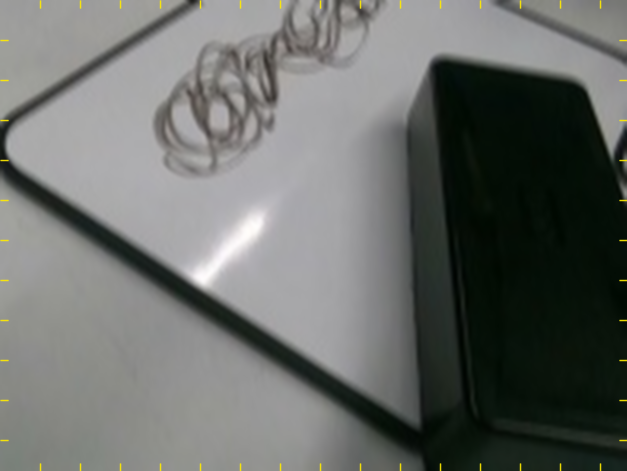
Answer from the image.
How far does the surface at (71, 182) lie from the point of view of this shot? 19.2 cm
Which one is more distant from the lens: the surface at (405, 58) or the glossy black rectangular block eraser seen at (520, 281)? the surface at (405, 58)
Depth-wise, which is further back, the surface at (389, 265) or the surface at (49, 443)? the surface at (389, 265)
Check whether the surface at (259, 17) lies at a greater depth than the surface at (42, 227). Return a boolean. true
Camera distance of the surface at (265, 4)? 27.0 cm
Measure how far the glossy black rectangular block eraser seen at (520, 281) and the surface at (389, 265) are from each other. 4.4 cm
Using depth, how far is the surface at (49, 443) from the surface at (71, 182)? 7.7 cm
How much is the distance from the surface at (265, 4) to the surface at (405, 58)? 5.9 cm
